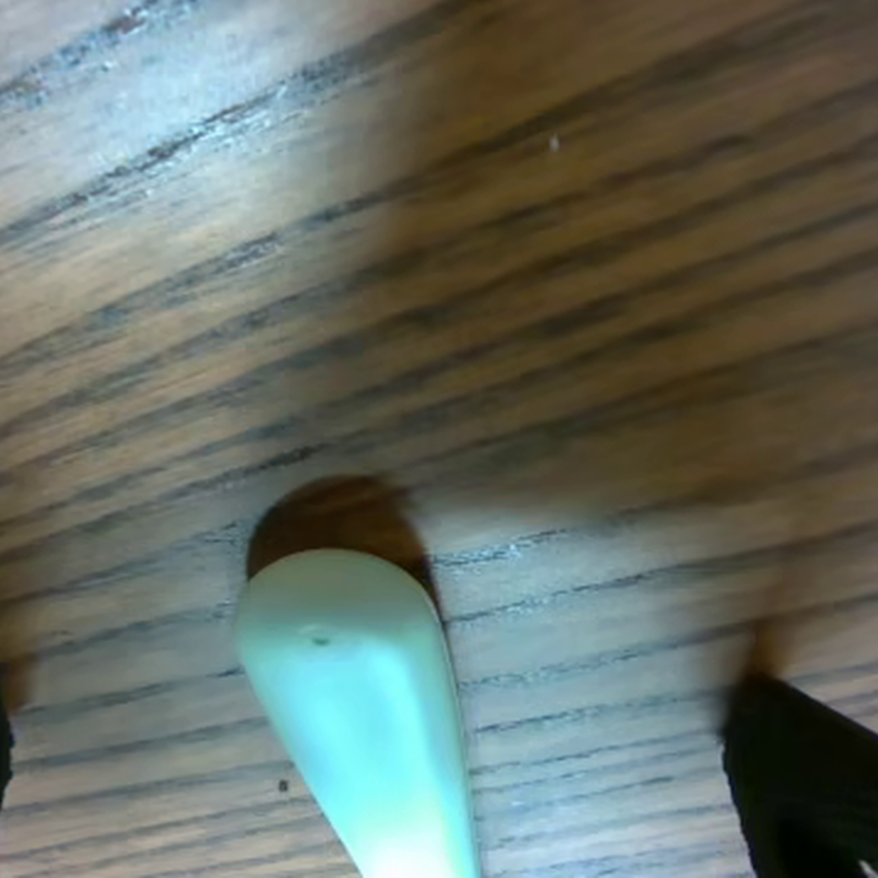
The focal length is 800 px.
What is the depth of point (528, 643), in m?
0.090
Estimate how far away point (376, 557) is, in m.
0.083
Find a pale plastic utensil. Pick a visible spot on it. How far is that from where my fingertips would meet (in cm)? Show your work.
Where the fingertips would meet: pixel (354, 725), depth ~ 9.5 cm
Pale plastic utensil: pixel (344, 656), depth ~ 7.9 cm
Forward = object depth - fingertip depth = 7.9 - 9.5 = -1.6 cm
Right of the fingertips ~ -0.1 cm
Down from the fingertips ~ -1.3 cm
Straight-line distance = sqrt(forward**2 + right**2 + down**2) = sqrt((-1.6)**2 + (-0.1)**2 + (-1.3)**2) = 2.1 cm
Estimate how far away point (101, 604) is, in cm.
9.0
